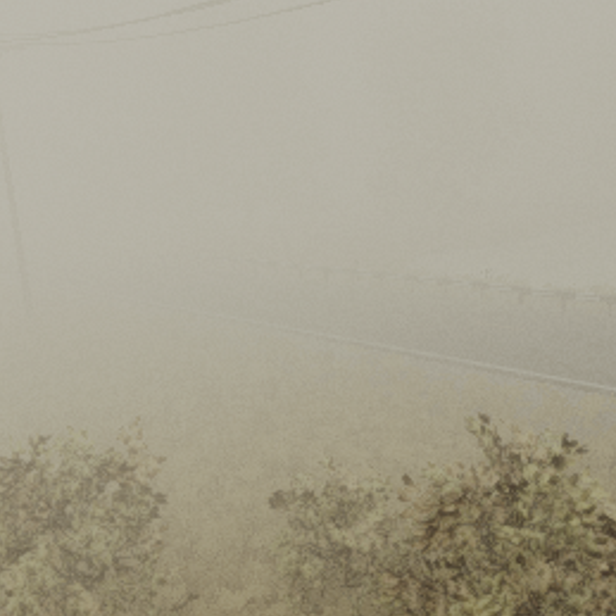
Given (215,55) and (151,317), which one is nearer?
(151,317)

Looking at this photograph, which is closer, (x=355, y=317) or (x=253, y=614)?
(x=253, y=614)

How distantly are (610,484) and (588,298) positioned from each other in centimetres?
1467

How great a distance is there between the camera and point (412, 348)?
82.5ft

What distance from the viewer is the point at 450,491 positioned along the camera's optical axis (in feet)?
27.8

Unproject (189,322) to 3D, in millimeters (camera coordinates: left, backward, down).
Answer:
(4740, -33110, 498)

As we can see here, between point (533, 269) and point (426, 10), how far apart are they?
21885mm

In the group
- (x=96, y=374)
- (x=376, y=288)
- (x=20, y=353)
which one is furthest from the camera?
(x=376, y=288)

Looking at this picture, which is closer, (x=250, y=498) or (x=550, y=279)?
(x=250, y=498)

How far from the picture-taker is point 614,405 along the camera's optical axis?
61.0 ft

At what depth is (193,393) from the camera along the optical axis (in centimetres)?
2255

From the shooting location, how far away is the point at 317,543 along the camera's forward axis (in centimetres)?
1214

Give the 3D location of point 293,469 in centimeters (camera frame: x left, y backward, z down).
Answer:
(21, -1765, 359)

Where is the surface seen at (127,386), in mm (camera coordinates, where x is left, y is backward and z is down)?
(5291, -24485, 2301)

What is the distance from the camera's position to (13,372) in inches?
1077

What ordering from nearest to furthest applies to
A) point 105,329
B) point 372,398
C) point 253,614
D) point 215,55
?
point 253,614, point 372,398, point 105,329, point 215,55

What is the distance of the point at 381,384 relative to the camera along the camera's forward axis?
22380 mm
